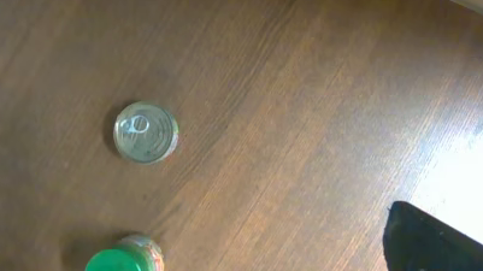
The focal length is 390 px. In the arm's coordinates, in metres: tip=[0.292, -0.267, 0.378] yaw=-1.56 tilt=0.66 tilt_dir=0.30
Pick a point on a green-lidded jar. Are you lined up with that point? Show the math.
Green-lidded jar: at (125, 267)
Going straight down, the gripper lands at: (256, 170)
Gap right in the image ≈ -0.130 m
Gap up in the image ≈ -0.097 m
Image right, in the arm's axes = (cos(yaw), sin(yaw)) = (cos(-1.56), sin(-1.56)) = (0.011, -1.000)
Image up, in the arm's axes = (-sin(yaw), cos(yaw)) = (1.000, 0.011)
Move = gap right · image right + gap up · image up = -0.130 · (0.011, -1.000) + (-0.097) · (1.000, 0.011) = (-0.098, 0.129) m
Target = tip + move = (0.292, -0.267) + (-0.098, 0.129) = (0.194, -0.138) m
Length of the move = √((-0.098)² + 0.129²) = 0.162 m
Lined up (within 0.02 m)? 0.162 ≥ 0.02, so no
